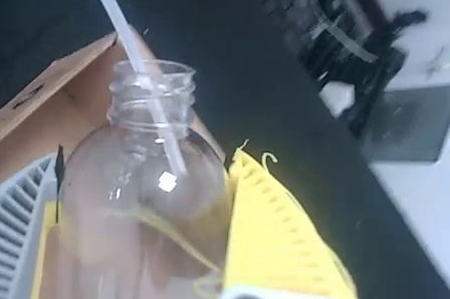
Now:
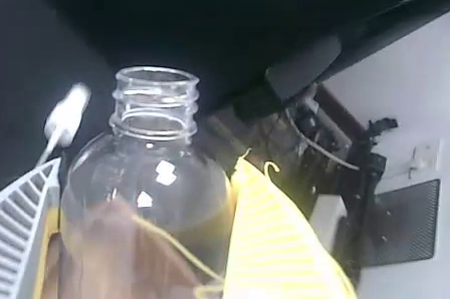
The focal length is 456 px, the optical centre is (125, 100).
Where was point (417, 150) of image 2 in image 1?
[445, 49]
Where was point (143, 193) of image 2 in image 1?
moved
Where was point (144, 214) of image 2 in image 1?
moved
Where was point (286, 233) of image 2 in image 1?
on the gripper
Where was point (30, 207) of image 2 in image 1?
on the gripper
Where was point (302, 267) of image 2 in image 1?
on the gripper
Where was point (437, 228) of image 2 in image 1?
out of view
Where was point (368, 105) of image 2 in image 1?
out of view
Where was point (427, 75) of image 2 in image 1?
out of view
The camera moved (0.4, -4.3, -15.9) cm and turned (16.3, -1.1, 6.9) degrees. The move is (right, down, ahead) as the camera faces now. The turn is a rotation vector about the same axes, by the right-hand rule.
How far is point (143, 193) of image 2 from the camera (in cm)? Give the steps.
Match in image 1: it moved, so can't triangulate
Depth by eye ≈ 10.5 cm
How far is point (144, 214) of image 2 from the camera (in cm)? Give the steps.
Match in image 1: it moved, so can't triangulate
Depth by eye ≈ 10.2 cm
